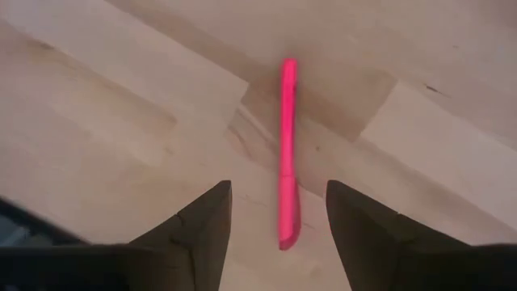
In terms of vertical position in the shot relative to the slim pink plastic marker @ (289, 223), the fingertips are further up.
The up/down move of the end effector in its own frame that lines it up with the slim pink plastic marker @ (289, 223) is 0.062 m down.
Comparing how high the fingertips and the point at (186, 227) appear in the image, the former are higher.
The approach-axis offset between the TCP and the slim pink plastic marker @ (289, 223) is 0.062 m.
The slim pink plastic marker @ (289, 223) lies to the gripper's right.
